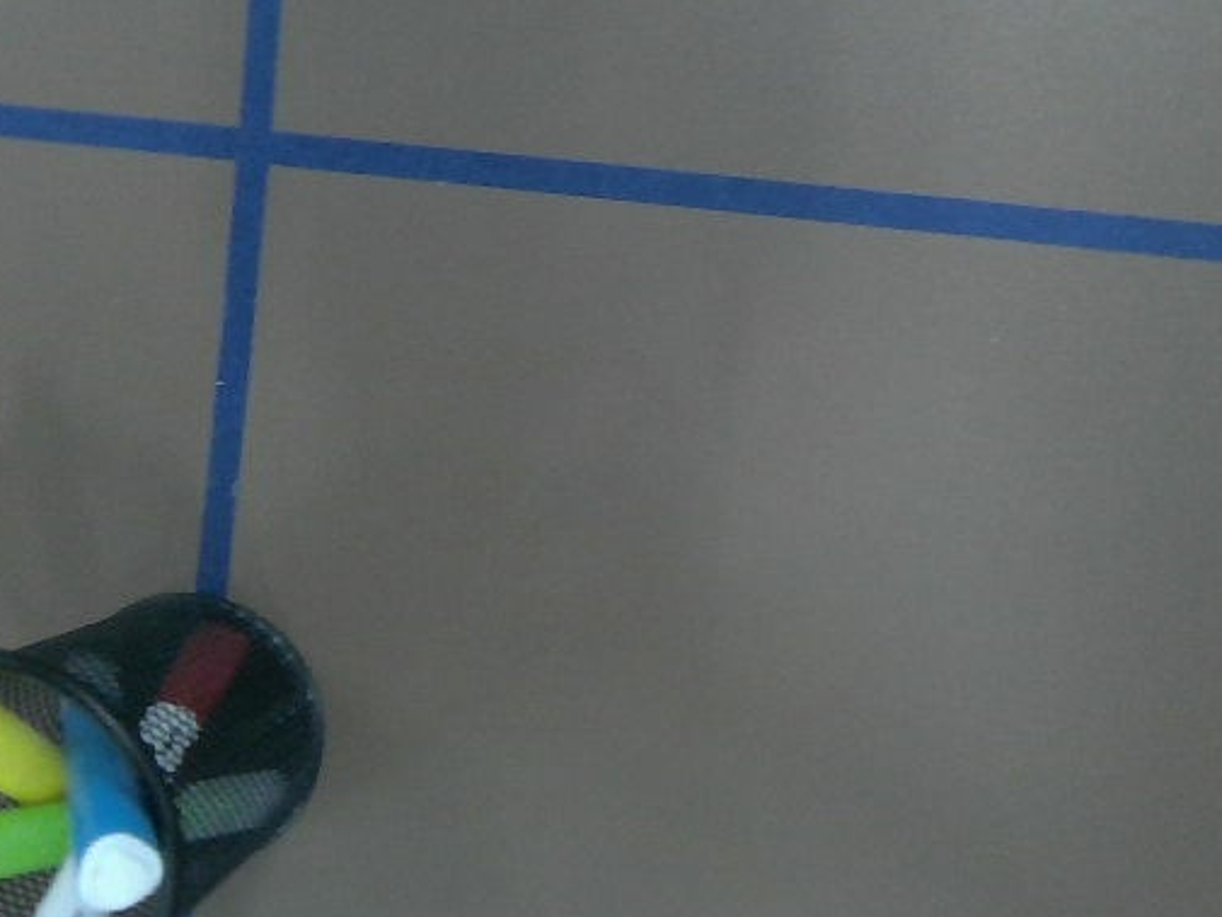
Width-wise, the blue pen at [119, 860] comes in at 1.4 cm.
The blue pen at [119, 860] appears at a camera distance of 22.5 cm.
